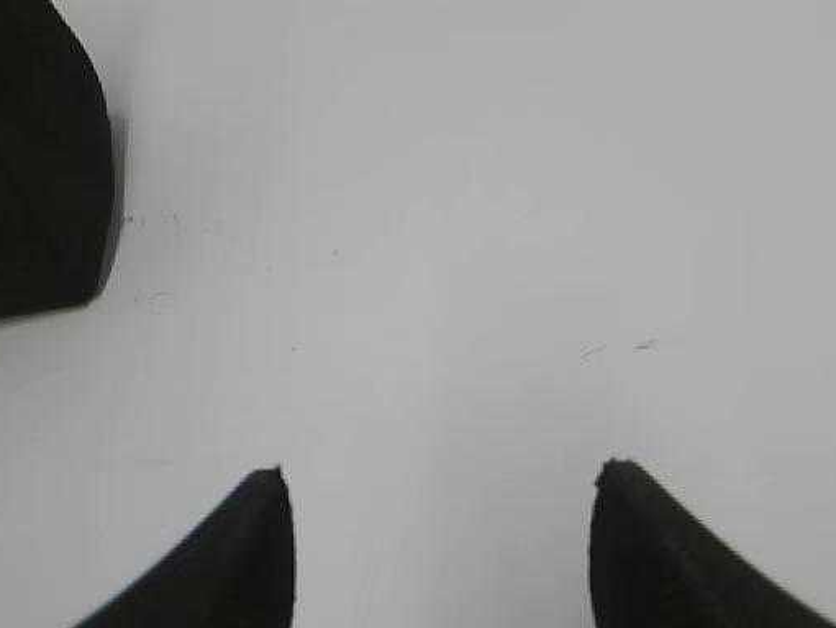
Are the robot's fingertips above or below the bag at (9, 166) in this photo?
below

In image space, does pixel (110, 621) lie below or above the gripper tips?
below

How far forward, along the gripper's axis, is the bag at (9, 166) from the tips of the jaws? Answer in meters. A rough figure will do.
0.26 meters

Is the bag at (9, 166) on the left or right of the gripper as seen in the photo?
left

